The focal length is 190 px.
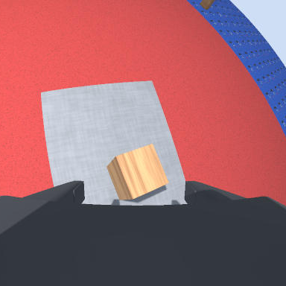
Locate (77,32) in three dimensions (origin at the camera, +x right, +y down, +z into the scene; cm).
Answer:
(-16.2, -28.2, 40.6)

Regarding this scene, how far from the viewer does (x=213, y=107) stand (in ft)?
1.552

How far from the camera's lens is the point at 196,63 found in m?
0.508

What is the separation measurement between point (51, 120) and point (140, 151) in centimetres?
18.1

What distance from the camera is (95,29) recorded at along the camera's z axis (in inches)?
16.80

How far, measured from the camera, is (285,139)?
0.579 metres

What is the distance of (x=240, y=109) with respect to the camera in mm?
515

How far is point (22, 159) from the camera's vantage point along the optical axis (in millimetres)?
284

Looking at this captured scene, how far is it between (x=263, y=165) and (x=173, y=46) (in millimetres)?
439

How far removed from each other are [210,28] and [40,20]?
0.607 m

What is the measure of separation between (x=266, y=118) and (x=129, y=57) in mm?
500

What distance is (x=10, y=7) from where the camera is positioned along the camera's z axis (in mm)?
364

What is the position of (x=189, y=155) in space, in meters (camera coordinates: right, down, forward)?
(0.101, 0.026, 0.401)

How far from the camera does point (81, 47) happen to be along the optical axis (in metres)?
0.394

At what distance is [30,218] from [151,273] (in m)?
0.033

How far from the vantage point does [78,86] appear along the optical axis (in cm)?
36.2

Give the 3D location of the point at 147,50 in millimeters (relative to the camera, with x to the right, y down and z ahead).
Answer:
(13, -240, 457)

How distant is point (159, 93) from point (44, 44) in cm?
30.0
